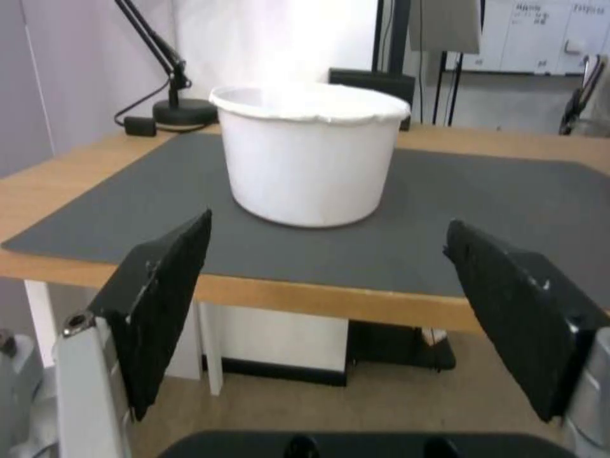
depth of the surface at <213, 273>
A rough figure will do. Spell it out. eleven inches
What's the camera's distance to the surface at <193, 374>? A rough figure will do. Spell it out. forty-six inches
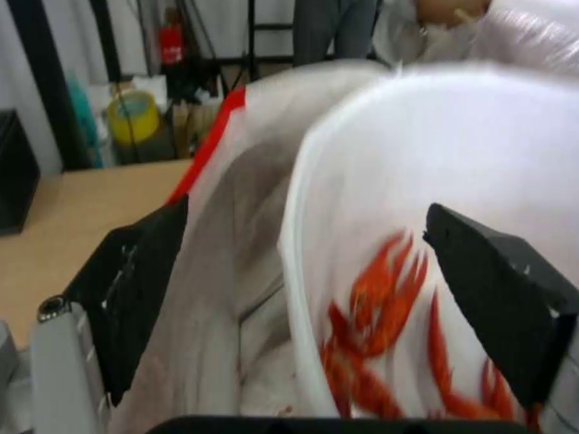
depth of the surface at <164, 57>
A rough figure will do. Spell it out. eighty-one inches
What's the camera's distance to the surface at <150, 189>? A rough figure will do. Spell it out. twenty-one inches
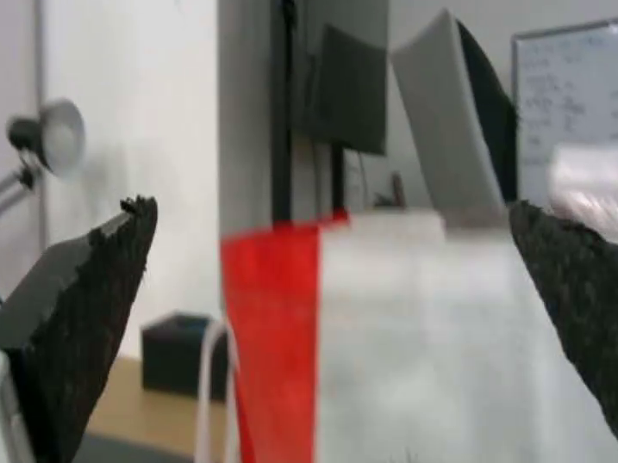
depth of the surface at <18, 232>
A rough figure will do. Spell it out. forty-two inches
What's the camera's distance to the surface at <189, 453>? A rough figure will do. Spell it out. twenty-five inches
